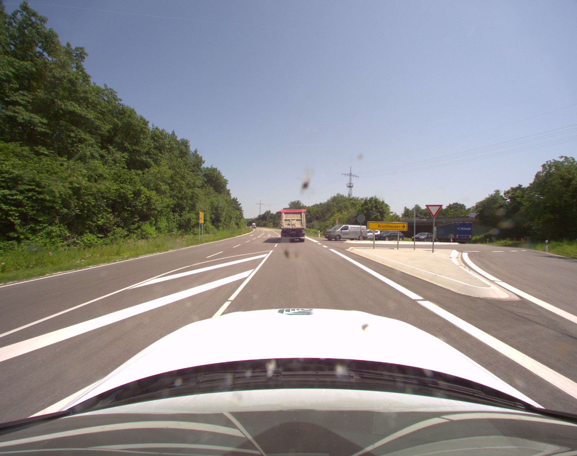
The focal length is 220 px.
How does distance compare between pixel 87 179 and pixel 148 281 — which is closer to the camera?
pixel 148 281

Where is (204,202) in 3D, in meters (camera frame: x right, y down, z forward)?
(-14.60, -3.89, 35.91)

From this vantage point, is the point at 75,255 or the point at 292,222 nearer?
the point at 75,255

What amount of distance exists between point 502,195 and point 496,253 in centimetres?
5001

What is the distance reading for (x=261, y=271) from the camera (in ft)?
24.9

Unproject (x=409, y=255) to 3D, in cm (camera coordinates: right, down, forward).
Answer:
(553, 135, 1022)

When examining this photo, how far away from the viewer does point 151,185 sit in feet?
79.1

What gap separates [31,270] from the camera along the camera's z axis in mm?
9203

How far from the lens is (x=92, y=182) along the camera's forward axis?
16.5 m

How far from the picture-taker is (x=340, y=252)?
1260 cm

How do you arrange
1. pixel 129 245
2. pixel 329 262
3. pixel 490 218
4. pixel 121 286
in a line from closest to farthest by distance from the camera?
pixel 121 286
pixel 329 262
pixel 129 245
pixel 490 218

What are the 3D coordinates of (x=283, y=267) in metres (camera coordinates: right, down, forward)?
(-0.37, 1.54, 8.35)

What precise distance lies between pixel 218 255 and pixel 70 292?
7068mm

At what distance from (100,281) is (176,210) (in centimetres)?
2236

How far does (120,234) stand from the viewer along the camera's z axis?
1648 centimetres

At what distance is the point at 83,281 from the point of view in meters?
6.56

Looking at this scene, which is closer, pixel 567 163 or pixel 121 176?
pixel 121 176

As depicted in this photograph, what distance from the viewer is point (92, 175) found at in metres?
14.7

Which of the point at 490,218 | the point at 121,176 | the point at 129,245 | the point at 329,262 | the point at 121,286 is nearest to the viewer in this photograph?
the point at 121,286

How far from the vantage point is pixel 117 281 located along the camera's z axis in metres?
6.60

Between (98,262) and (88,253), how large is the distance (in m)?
2.63

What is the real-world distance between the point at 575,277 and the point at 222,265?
40.0 feet

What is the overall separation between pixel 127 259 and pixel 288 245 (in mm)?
10848
